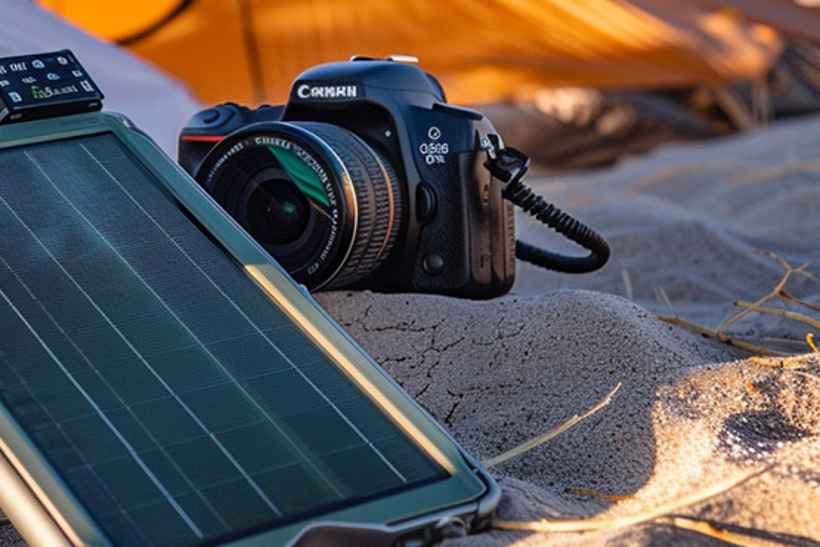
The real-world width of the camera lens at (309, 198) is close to 3.3in.
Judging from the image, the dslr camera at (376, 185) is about 7.2in long.
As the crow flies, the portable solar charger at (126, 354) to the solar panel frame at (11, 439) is 2.5in.
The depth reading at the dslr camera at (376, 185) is 33.4in.
